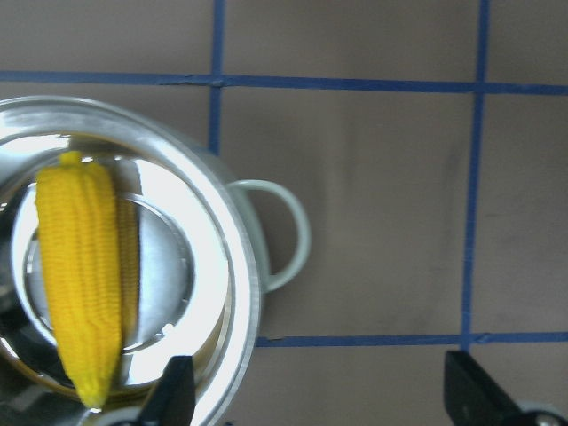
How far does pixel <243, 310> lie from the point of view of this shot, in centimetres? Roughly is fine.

25 cm

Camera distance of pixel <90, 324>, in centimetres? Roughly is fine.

30 cm

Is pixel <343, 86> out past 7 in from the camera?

Yes

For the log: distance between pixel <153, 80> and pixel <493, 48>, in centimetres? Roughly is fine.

31 cm

